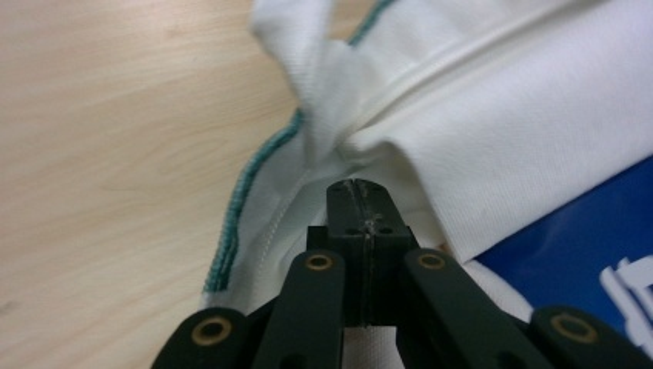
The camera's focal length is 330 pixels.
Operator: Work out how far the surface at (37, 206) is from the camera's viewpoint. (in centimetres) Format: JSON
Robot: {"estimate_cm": 15.6}
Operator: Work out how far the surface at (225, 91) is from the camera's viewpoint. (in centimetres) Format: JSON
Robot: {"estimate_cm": 19.1}
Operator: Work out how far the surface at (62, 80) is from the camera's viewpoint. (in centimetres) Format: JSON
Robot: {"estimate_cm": 18.1}
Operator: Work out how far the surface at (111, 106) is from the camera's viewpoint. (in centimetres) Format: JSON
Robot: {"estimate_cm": 17.9}
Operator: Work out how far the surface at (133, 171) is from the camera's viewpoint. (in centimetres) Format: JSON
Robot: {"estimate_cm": 16.8}
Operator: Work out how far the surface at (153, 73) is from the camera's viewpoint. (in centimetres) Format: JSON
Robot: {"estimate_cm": 19.0}
